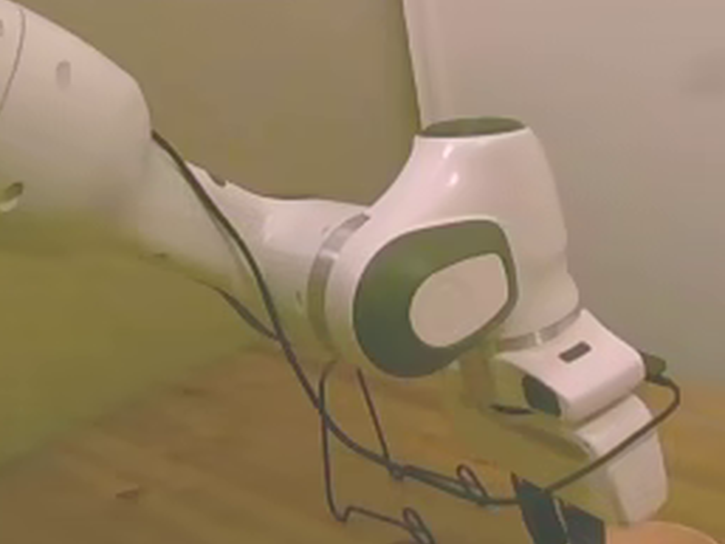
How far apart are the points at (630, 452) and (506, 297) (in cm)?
12.3
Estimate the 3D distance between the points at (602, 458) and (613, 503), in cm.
3.6
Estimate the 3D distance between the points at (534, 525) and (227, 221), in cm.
31.4
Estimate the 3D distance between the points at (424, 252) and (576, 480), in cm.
19.8
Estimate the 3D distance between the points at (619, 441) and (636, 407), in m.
0.025
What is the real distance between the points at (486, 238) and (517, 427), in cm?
17.0
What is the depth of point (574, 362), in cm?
67.4
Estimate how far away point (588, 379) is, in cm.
66.0
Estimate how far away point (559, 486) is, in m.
0.719
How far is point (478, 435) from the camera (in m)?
0.787
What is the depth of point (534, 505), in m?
0.772
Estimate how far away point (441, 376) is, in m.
0.801
